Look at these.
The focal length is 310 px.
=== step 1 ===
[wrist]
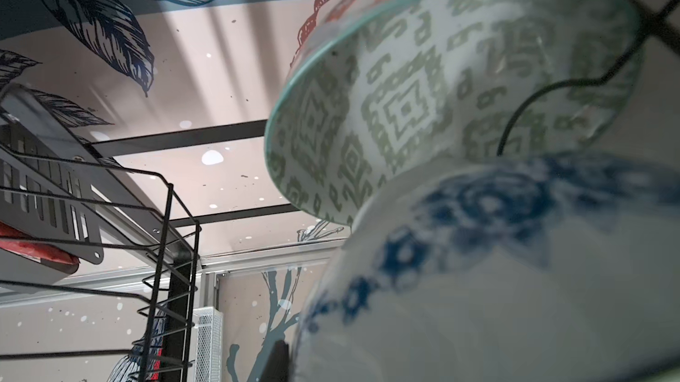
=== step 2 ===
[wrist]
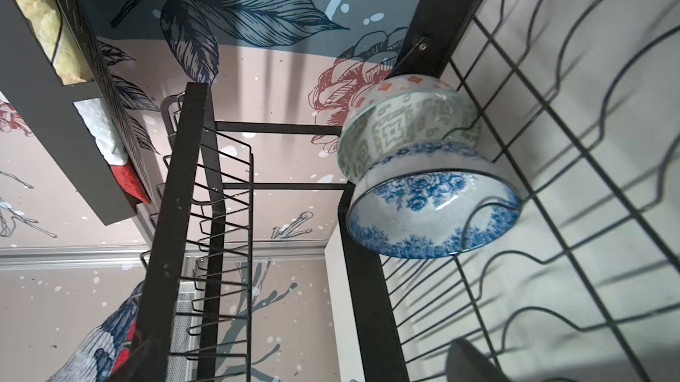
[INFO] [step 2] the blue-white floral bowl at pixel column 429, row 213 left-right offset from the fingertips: 0.113 m right
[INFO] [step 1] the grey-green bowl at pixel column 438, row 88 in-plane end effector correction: 0.065 m right, 0.058 m up
